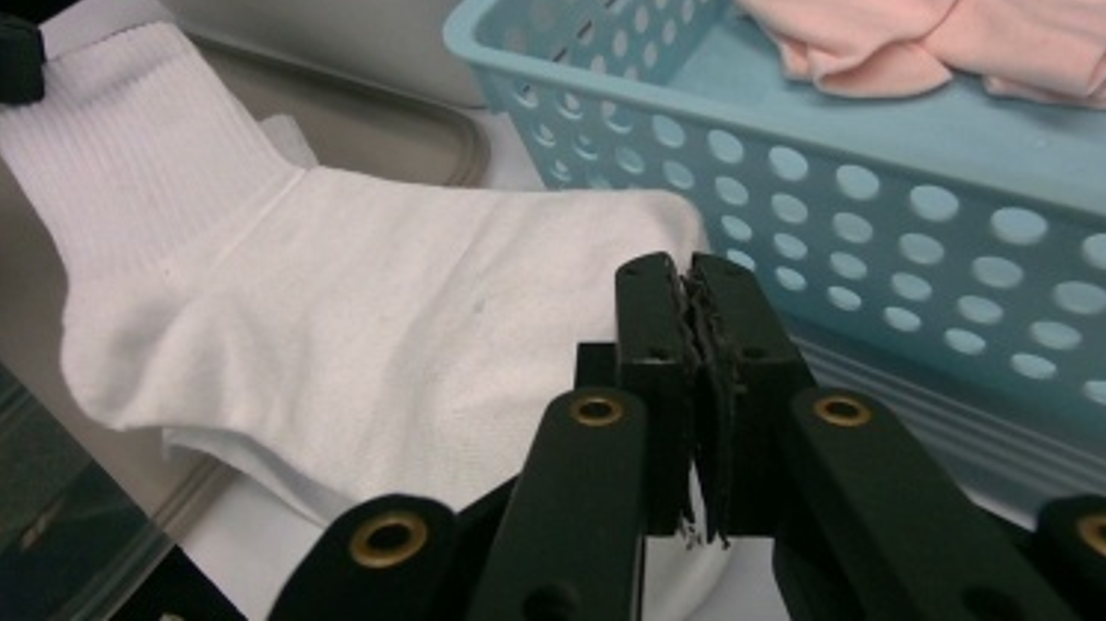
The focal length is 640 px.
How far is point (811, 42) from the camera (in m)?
0.24
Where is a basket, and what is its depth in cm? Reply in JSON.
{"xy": [995, 241], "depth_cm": 12.3}
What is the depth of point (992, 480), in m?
0.16
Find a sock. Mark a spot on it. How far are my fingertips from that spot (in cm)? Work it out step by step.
Where the fingertips would meet: pixel (672, 315), depth ≈ 11.2 cm
Sock: pixel (844, 7), depth ≈ 24.7 cm
Ahead = object depth - fingertip depth = 24.7 - 11.2 = 13.5 cm
Right of the fingertips ≈ 7.7 cm
Down from the fingertips ≈ -10.9 cm
Distance = √(ahead² + right² + down²) = √(13.5² + 7.7² + (-10.9)²) = 19.0 cm
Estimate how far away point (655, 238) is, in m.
0.13
